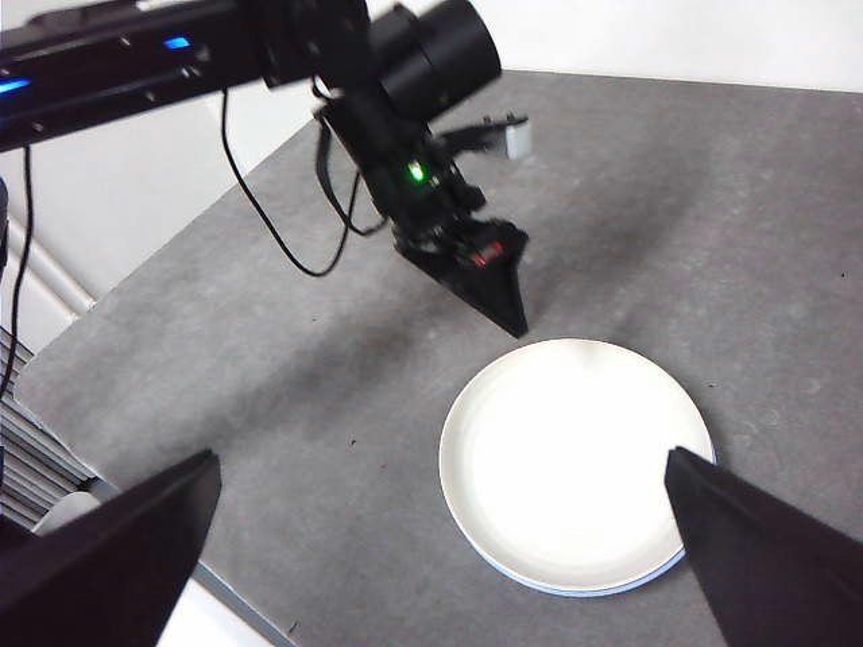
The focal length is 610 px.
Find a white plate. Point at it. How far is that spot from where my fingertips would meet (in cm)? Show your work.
Where the fingertips would meet: at (447, 467), depth ~ 12.3 cm
White plate: at (558, 437), depth ~ 49.6 cm
Forward = object depth - fingertip depth = 49.6 - 12.3 = 37.3 cm
Right of the fingertips ~ 9.4 cm
Down from the fingertips ~ 6.5 cm
Total distance = sqrt(forward**2 + right**2 + down**2) = sqrt(37.3**2 + 9.4**2 + 6.5**2) = 39.0 cm
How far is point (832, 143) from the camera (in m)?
0.639
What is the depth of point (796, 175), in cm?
62.4
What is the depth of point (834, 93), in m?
0.690
